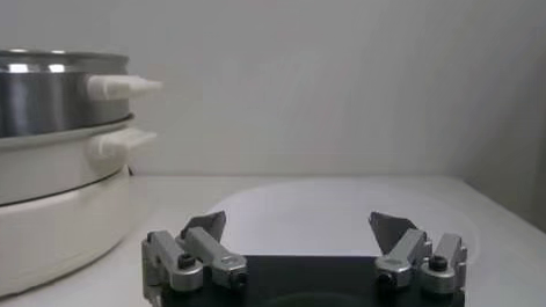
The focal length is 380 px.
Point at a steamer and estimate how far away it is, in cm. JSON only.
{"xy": [11, 182], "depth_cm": 32.7}
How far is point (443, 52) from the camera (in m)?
0.722
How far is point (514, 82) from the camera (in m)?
0.733
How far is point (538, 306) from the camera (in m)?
0.324
